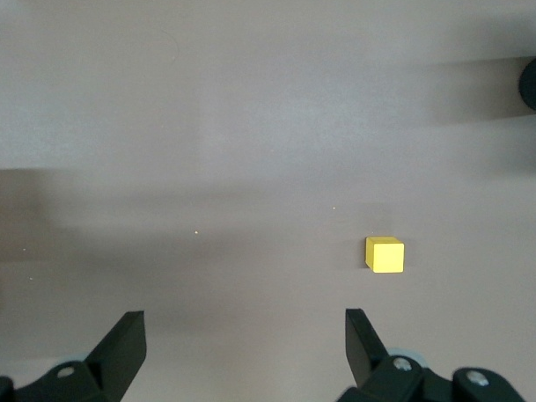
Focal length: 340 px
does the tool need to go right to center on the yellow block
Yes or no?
Yes.

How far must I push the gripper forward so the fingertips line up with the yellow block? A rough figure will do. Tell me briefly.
About 39 cm.

